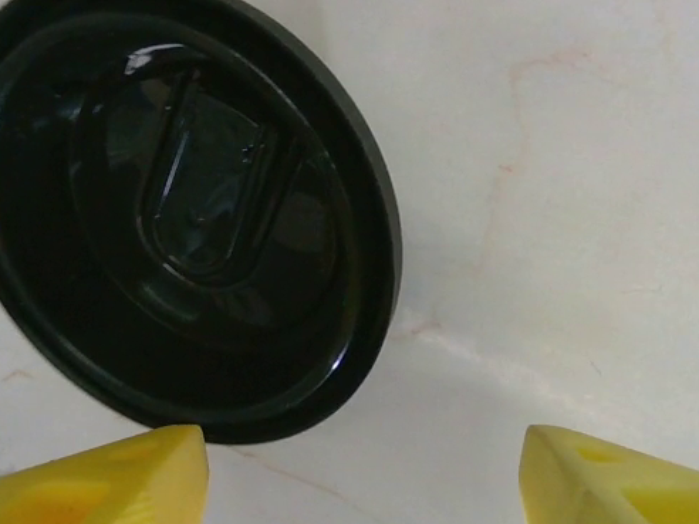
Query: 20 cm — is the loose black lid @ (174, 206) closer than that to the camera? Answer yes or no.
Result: Yes.
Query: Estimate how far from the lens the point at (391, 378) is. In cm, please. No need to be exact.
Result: Around 12 cm.
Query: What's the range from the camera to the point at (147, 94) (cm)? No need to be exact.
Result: Around 11 cm.
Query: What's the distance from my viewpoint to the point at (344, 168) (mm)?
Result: Around 88 mm.
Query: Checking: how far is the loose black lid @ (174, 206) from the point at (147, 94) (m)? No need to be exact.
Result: Around 0.02 m.
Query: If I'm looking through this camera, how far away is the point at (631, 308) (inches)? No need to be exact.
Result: Around 4 in.
